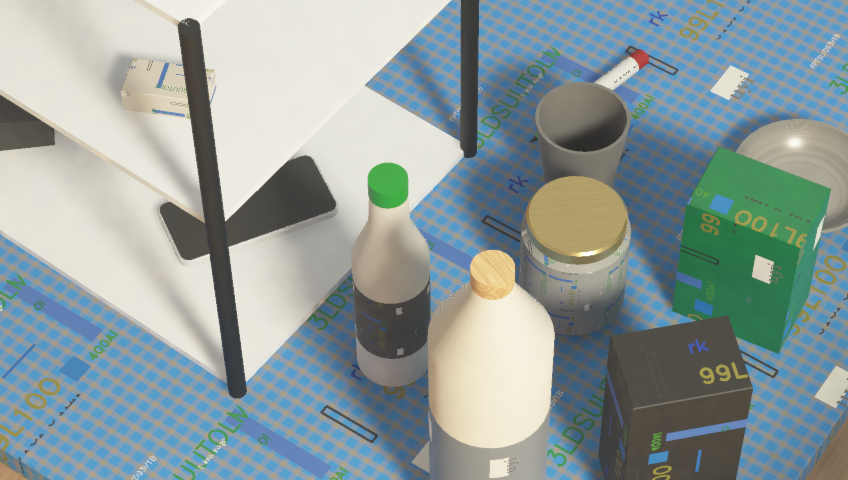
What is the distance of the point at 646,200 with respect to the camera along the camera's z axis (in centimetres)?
196.6

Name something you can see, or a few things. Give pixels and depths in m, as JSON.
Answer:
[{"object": "bottle", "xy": [391, 284], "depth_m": 1.743}, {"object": "jar", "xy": [576, 253], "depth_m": 1.795}]

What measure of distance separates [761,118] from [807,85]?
2.28 inches

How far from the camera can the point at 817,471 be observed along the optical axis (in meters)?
2.81

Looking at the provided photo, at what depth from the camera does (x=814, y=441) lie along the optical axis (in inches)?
71.64

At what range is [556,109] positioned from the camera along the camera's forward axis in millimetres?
1931

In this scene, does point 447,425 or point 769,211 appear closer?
point 447,425

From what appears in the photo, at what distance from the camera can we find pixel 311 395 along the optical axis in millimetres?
1850

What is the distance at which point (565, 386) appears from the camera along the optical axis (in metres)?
1.85

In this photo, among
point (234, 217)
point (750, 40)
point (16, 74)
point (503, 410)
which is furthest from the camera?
point (750, 40)

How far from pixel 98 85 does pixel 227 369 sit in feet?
0.81

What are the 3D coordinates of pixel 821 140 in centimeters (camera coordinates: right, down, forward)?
(34.1, -8.5, 198.2)

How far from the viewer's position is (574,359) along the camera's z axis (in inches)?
73.56

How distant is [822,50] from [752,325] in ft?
1.08

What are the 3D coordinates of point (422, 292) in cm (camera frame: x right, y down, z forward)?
(-0.1, 4.0, 177.2)

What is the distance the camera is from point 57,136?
2.00 metres

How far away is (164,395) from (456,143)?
346 mm

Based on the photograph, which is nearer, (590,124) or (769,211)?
(769,211)
